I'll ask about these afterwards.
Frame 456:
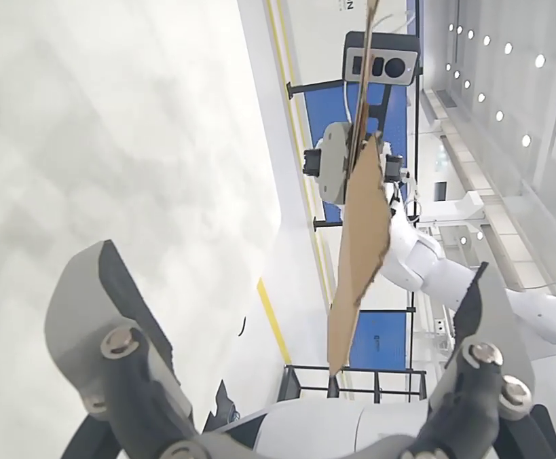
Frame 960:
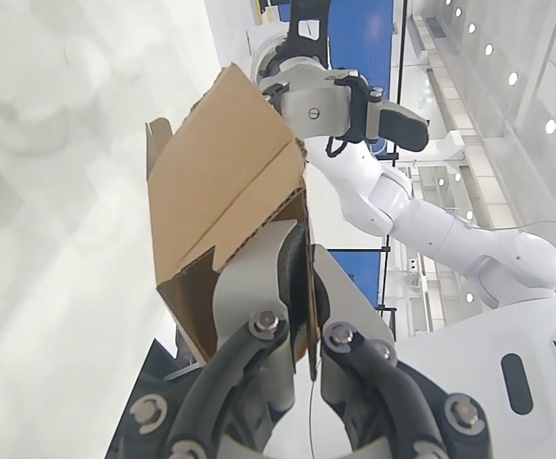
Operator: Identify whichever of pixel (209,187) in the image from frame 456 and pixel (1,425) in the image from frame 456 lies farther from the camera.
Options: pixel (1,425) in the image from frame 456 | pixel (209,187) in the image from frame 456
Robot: pixel (209,187) in the image from frame 456
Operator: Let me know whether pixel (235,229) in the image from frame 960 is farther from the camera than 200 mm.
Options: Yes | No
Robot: No
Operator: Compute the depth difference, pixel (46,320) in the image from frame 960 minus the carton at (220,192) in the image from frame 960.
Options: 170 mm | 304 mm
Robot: 170 mm
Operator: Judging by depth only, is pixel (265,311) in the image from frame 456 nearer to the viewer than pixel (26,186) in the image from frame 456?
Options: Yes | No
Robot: No
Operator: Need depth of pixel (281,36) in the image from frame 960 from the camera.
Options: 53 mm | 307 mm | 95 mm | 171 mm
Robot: 307 mm
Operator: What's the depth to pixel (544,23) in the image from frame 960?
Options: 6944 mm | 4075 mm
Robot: 4075 mm
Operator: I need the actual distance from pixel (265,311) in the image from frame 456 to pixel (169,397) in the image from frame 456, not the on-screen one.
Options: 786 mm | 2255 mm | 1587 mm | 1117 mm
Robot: 2255 mm
